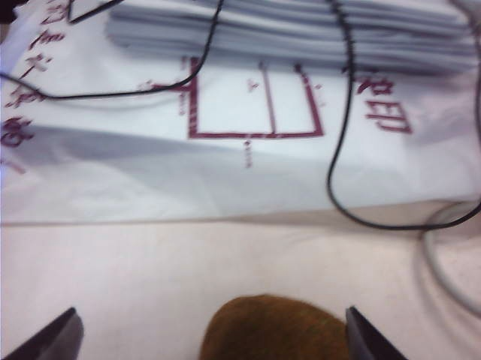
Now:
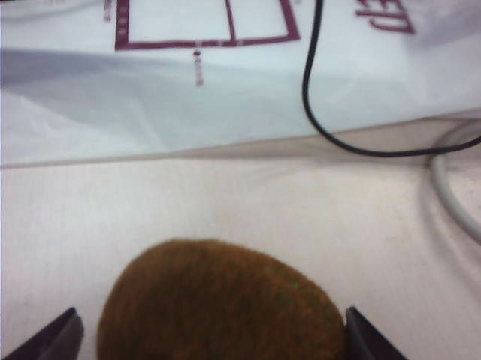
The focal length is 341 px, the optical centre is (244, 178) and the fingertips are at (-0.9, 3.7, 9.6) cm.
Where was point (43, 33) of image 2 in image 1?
[133, 122]
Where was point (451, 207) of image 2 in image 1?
[438, 273]
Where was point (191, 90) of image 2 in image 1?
[242, 171]
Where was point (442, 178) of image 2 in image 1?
[431, 249]
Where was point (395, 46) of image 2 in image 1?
[396, 143]
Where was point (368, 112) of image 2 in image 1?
[375, 195]
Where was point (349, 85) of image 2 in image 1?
[361, 173]
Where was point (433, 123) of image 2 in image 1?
[426, 203]
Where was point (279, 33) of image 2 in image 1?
[309, 129]
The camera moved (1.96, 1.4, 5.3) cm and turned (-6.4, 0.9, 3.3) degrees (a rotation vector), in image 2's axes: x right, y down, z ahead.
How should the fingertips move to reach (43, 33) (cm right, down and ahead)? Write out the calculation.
Match in image 1: (133, 122)
Lens distortion: small
Corrected for the turn = (133, 122) rotated by (6.4, -0.9, -3.3) degrees = (120, 89)
Shift in x = 120 - 43 = 77 px
Pixels from centre = 120 - 244 = -124 px
Depth = (focal length · move right - pixels from centre · move ahead) / shift = (341 · 1.96 - (-124) · 5.3) / 77 = (668.36 - (-657.2)) / 77 = 1325.56 / 77 = 17.2 cm
Right of the camera = (x - centre x) · depth / focal length = (43 - 244) · 17.2 / 341 = -10.1 cm
Down from the camera = (y - centre y) · depth / focal length = (33 - 178) · 17.2 / 341 = -7.3 cm
Offset = (right, down, depth) - fingertips = (-10.1, -7.3, 17.2) - (-0.9, 3.7, 9.6) = (-9.2, -11.0, 7.6) cm
Between the fingers? no
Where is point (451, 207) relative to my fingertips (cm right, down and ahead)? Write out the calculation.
Match in image 1: (438, 273)
Lens distortion: small
Corrected for the turn = (438, 273) rotated by (6.4, -0.9, -3.3) degrees = (431, 222)
Shift in x = 431 - 451 = -20 px
Pixels from centre = 431 - 244 = 187 px
Depth = (focal length · move right - pixels from centre · move ahead) / shift = (341 · 1.96 - 187 · 5.3) / (-20) = (668.36 - 991.1) / (-20) = -322.74 / (-20) = 16.1 cm
Right of the camera = (x - centre x) · depth / focal length = (451 - 244) · 16.1 / 341 = 9.8 cm
Down from the camera = (y - centre y) · depth / focal length = (207 - 178) · 16.1 / 341 = 1.4 cm
Offset = (right, down, depth) - fingertips = (9.8, 1.4, 16.1) - (-0.9, 3.7, 9.6) = (10.7, -2.3, 6.5) cm
Between the fingers? no
